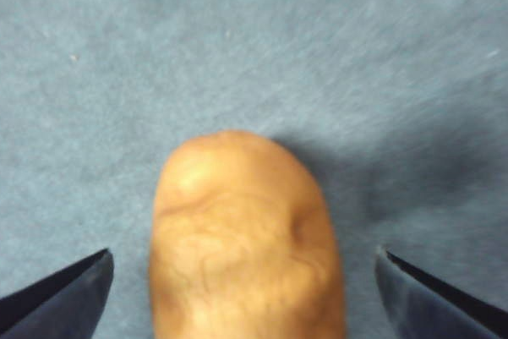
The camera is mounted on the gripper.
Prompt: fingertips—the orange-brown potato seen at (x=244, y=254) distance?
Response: 39 mm

